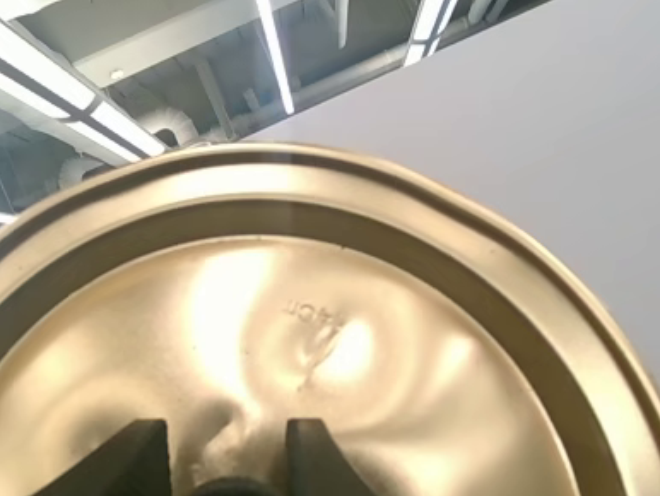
Input: Compute the depth of the surface at (17, 342) in camera coordinates. (Unit: centimeters) Reply in plain English.
Output: The surface at (17, 342) sits about 14 centimetres away.
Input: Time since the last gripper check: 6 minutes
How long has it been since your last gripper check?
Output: It has been 6 minutes since my last gripper check.
Input: Say how far the lid at (424, 389) is from the surface at (341, 322). (Unit: centimeters) Reply in plain English.
Output: Close to 2 centimetres.
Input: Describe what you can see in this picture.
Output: A shiny, dented gold-coloured round metal object fills much of the view in front of dark gripper fingers, with a pale plain surface, ceiling lights and pipes behind it.
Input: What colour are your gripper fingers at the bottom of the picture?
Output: Black.
Input: Tell me which of the surface at (168, 223) and the surface at (24, 166) sits nearer to the lens. Reply in plain English.
Output: I'd say the surface at (168, 223).
Input: If you measured from the camera, how much farther would the surface at (40, 166) be than the lid at (424, 389)? (Unit: centimeters) Reply in plain English.
Output: Estimated 281 centimetres.
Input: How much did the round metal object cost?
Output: Can't tell from the photo.
